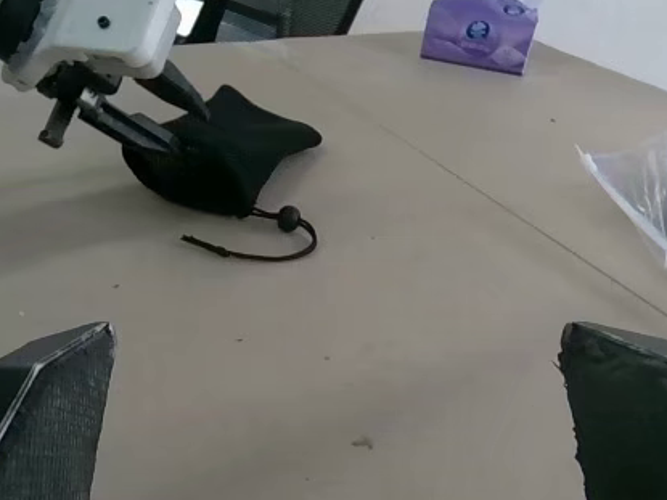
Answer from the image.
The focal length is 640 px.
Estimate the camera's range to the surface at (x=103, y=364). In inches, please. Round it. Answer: 4 inches
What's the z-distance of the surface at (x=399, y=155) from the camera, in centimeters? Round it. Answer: 52 centimeters
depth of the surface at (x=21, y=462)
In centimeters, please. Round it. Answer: 6 centimeters
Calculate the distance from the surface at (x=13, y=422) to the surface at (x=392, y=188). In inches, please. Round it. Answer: 16 inches
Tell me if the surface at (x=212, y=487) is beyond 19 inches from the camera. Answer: No
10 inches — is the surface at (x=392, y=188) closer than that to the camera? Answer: No
